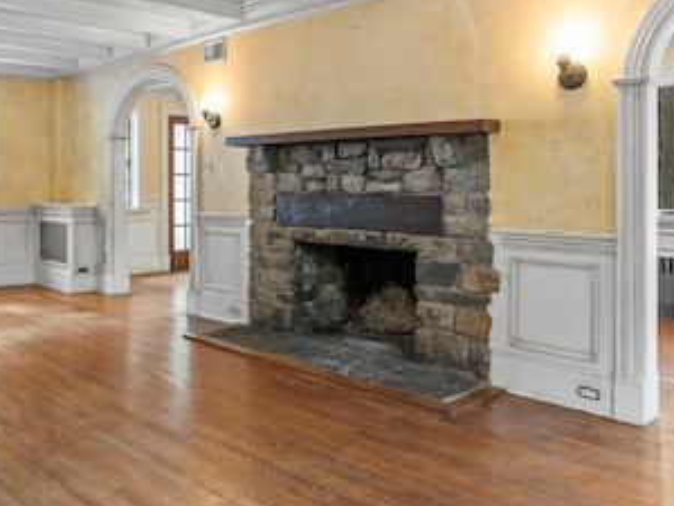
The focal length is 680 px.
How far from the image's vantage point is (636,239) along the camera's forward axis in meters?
3.86

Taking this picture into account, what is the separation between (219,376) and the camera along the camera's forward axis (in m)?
4.38

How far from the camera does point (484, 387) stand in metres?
4.29

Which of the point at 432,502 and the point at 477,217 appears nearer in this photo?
the point at 432,502

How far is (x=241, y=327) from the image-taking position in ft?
18.2

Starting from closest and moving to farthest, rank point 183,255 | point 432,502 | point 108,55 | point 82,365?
point 432,502 < point 82,365 < point 108,55 < point 183,255

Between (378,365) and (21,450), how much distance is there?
7.51 ft

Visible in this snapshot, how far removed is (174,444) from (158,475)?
0.35 m

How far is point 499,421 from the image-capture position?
12.7ft

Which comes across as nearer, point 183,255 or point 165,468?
point 165,468

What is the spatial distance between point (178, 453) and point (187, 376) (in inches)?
47.4

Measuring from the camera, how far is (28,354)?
4668 mm

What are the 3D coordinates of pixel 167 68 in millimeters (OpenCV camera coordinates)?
(-1646, -1788, 6287)

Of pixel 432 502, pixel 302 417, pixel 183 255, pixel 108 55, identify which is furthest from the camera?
pixel 183 255

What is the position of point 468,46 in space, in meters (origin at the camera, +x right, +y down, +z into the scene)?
(0.79, -1.30, 4.36)

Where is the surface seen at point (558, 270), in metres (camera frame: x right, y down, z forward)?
(1.19, 0.08, 4.15)

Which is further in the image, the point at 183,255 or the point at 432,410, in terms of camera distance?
the point at 183,255

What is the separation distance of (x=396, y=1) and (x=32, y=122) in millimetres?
5155

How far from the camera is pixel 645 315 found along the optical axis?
3.91 m

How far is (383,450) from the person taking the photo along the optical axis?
3.36 meters

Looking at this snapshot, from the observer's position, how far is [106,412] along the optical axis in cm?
362

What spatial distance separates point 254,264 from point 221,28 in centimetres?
207

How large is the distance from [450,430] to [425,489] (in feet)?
2.35
